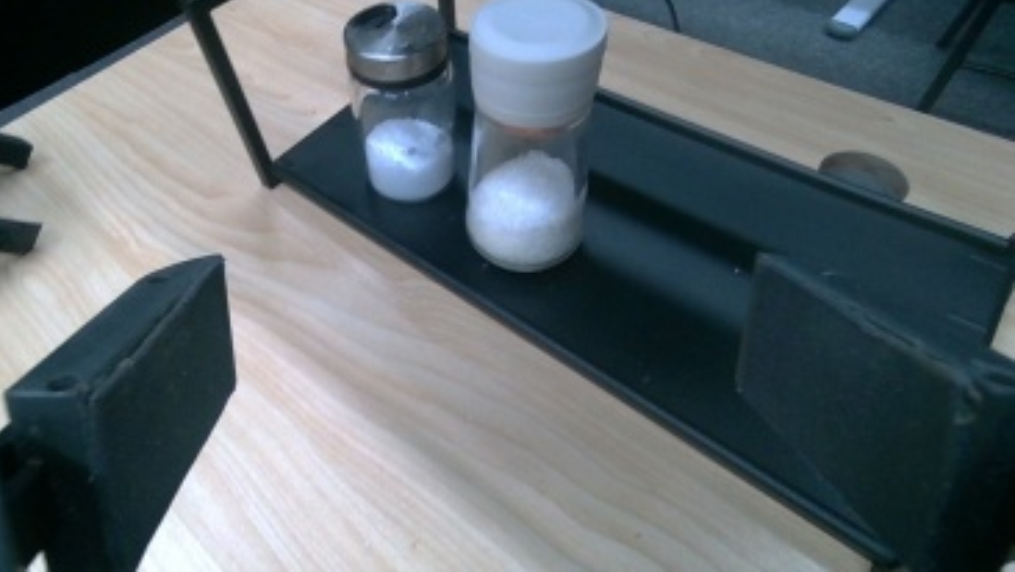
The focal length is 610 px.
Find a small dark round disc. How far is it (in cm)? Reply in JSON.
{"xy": [861, 170], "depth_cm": 37.8}
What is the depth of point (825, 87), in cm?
43.0
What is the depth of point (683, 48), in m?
0.47
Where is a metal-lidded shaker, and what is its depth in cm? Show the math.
Pixel: (400, 101)
Edges: (393, 4), (413, 200)
Size in pixels = sqrt((413 - 393)^2 + (200 - 4)^2) = 197 px
Actual size: about 11.1 cm
Distance from the camera = focal length * actual size / size in pixels = 610 * 11.1 / 197 = 34.4 cm
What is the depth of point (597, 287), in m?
0.32
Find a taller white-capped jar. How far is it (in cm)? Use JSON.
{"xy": [528, 126], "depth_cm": 25.5}
